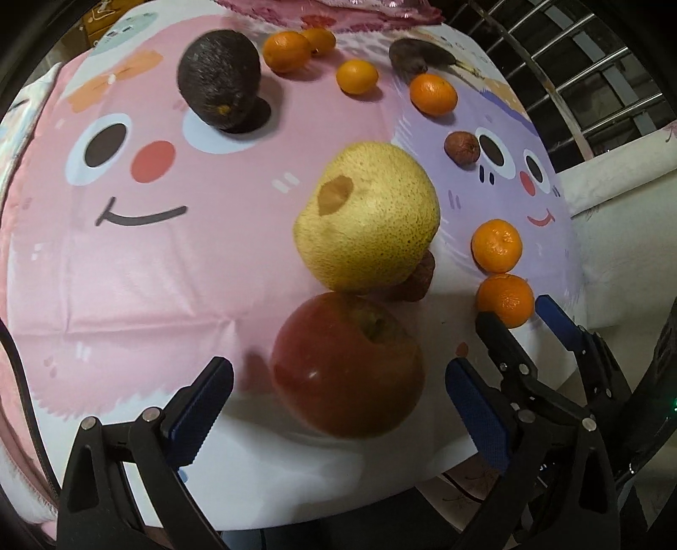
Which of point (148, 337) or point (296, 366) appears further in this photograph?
point (148, 337)

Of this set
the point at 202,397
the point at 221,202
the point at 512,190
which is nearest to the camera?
the point at 202,397

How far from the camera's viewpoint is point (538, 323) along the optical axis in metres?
0.21

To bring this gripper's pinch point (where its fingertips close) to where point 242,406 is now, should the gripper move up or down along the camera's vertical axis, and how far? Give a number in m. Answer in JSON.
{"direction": "down", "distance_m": 0.032}

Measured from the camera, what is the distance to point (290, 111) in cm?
15.6

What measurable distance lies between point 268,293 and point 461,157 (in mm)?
184

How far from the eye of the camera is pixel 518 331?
0.648 feet

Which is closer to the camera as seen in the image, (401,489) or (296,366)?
(296,366)

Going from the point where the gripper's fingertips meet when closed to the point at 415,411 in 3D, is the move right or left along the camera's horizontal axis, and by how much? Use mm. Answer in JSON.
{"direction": "right", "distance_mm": 54}

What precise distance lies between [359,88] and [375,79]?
0.02m

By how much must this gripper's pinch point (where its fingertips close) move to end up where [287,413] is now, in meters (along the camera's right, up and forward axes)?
(-0.029, -0.038, 0.005)

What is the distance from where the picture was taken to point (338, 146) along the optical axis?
0.16 metres

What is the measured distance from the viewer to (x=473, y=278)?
0.604 feet

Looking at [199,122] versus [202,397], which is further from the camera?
[199,122]

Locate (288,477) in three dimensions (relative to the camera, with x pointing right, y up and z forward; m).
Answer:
(-0.031, -0.119, 0.130)

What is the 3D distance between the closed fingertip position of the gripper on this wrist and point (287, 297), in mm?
42

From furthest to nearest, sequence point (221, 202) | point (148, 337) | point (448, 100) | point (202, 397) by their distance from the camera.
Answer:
point (448, 100) > point (221, 202) > point (148, 337) > point (202, 397)

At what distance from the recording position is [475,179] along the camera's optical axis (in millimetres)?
201

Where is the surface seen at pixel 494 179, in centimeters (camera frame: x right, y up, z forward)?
(15.7, 10.8, 21.1)

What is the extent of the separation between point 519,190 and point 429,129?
0.427 feet

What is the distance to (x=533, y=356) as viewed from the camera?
204 mm

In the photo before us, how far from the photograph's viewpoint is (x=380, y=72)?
189 mm

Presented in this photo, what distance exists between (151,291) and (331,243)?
107 millimetres

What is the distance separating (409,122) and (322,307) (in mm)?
187

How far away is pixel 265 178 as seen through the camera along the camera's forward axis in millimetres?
146

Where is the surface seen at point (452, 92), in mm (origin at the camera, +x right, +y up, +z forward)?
(102, 173, 166)

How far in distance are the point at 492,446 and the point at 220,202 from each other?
0.572ft
